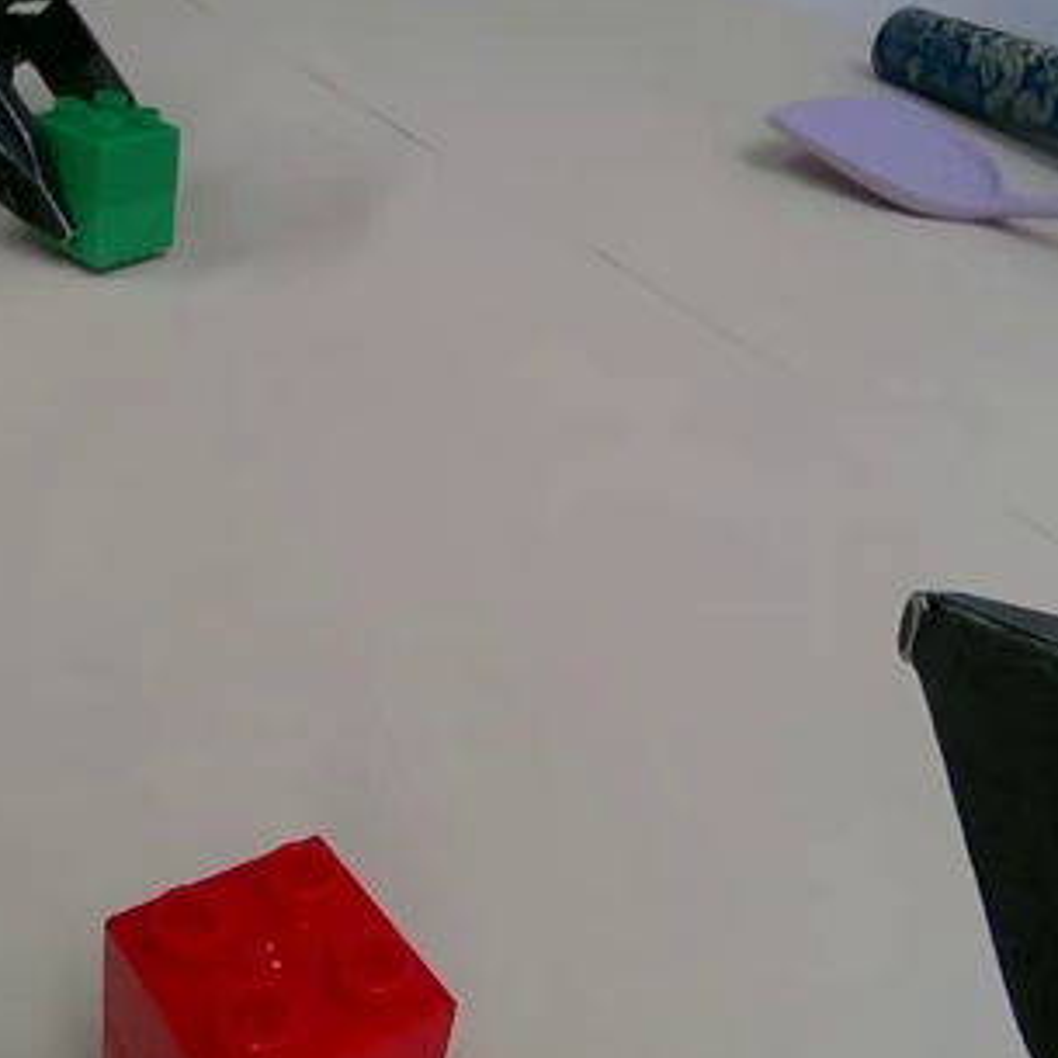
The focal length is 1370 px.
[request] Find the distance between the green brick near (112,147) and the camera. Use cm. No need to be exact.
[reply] 37 centimeters.
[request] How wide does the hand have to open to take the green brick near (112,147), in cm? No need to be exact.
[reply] 3 centimeters.
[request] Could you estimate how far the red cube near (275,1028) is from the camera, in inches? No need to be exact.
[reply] 6 inches.
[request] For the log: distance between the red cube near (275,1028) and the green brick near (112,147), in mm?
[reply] 284 millimeters.
